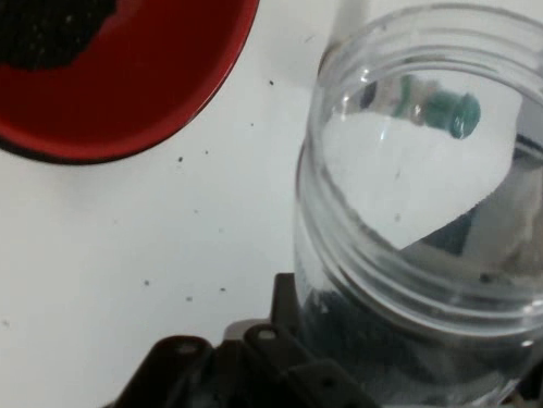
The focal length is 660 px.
depth to the surface at column 233, row 274 (cm): 44.4
farther target (the surface at column 161, row 189, the surface at column 101, row 136): surface at column 161, row 189
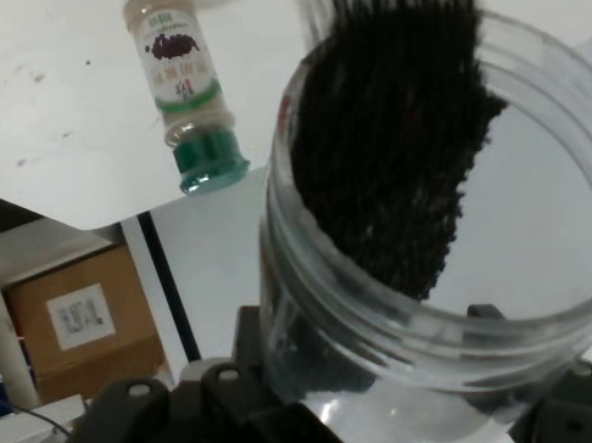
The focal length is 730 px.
depth to the surface at column 296, row 7 (cm): 46.3
farther target (the surface at column 16, row 16, the surface at column 183, row 325): surface at column 183, row 325
